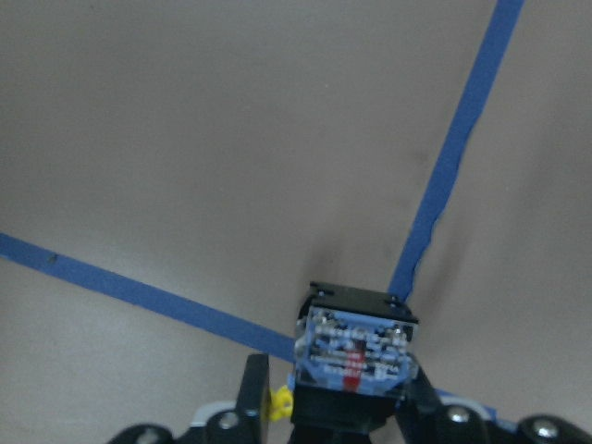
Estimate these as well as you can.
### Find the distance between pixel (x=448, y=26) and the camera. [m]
About 0.168 m

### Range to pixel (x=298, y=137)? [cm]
About 17.1 cm

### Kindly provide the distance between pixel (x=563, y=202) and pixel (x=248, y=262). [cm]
About 12.7 cm

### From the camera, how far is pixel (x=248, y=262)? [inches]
About 6.9 in

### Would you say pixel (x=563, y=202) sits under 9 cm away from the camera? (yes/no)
No

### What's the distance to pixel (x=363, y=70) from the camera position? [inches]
About 6.7 in

